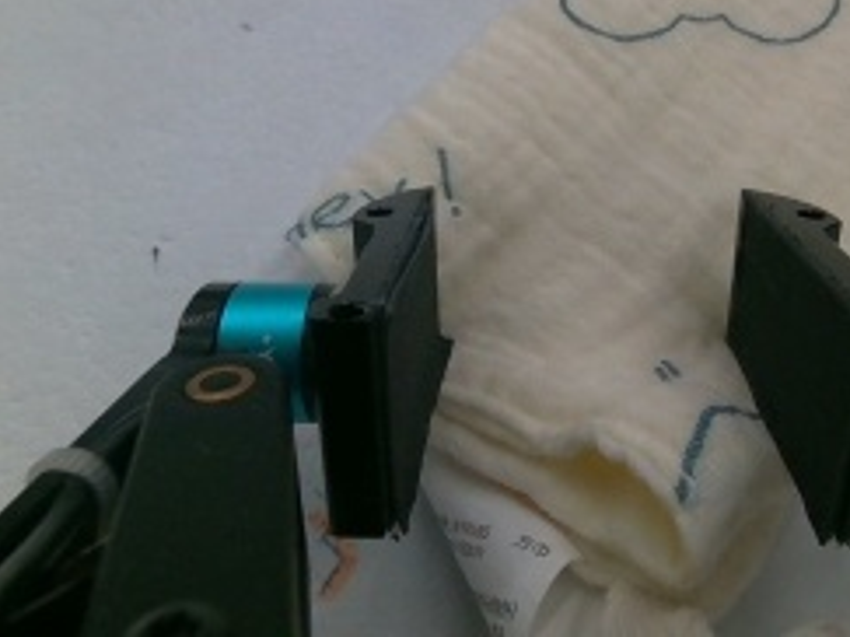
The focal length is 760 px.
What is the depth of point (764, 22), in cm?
13.7
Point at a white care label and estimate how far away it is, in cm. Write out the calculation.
Position in the image: (512, 547)
Opposite edges: (454, 555), (536, 515)
Size in the image = √((536 − 454)² + (555 − 515)²) = 91 px
Real size ≈ 1.0 cm
Distance from the camera = focal length × real size ÷ size in the image = 760 × 1.0 ÷ 91 = 8.4 cm
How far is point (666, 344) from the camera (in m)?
0.099
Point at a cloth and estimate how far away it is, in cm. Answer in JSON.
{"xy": [785, 36], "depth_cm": 13.5}
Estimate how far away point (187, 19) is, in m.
0.144
